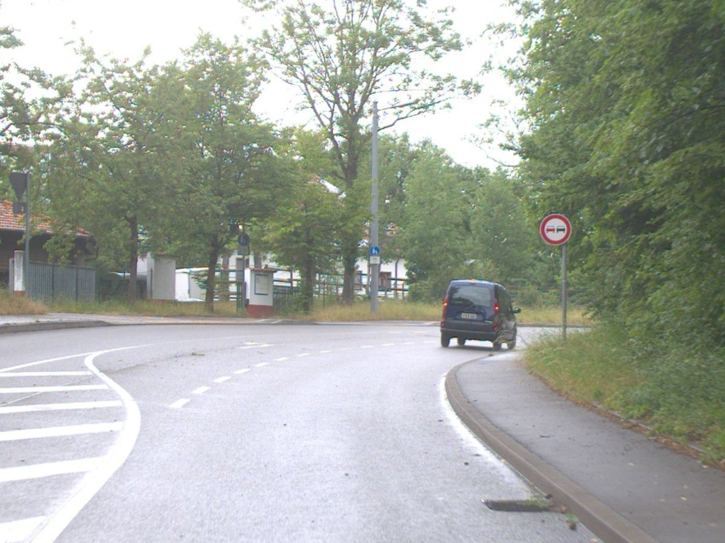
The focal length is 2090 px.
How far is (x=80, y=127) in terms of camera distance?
6145cm

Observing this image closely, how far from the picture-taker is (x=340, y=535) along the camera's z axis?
1219 cm

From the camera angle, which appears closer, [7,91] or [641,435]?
[641,435]

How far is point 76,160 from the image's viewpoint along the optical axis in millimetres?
52109

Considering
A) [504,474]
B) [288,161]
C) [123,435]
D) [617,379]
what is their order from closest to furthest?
[504,474] < [123,435] < [617,379] < [288,161]

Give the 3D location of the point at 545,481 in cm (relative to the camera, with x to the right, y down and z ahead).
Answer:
(137, 157, 1572)

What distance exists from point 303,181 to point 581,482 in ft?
183

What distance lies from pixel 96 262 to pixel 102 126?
69.4ft

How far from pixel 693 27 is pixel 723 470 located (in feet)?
11.4

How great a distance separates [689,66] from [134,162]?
46210 millimetres

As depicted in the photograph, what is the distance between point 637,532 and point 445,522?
5.47ft

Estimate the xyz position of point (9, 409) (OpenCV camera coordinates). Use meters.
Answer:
(-3.59, 1.39, 21.22)

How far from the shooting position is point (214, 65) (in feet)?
231

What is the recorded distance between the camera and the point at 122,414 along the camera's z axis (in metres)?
21.2

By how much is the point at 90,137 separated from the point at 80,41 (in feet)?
43.7

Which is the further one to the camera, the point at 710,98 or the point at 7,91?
the point at 7,91

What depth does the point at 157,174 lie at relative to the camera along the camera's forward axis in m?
62.5

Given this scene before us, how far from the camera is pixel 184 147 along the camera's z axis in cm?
6439

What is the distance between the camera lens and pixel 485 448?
62.5ft

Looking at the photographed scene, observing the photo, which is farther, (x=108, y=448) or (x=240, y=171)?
(x=240, y=171)

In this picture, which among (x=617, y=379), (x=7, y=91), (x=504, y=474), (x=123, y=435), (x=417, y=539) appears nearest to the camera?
(x=417, y=539)

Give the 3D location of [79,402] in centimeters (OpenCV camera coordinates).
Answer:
(-308, 141, 2271)

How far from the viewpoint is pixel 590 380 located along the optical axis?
26269 mm
